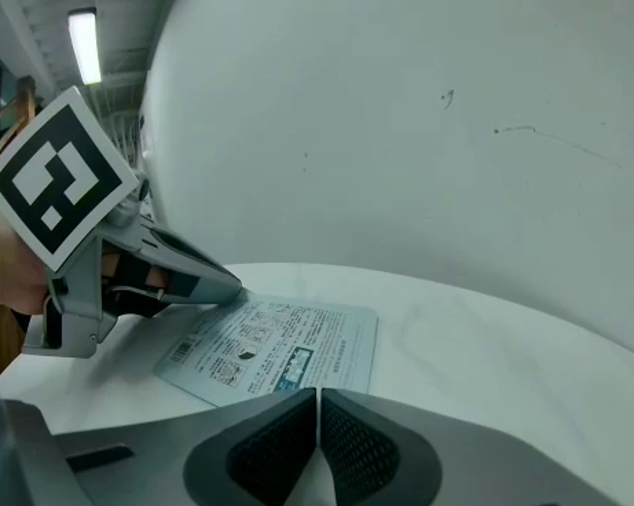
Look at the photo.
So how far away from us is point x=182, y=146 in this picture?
Approximately 96.0 cm
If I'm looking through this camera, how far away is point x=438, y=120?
Approximately 20.9 cm
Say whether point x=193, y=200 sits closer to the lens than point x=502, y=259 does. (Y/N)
N
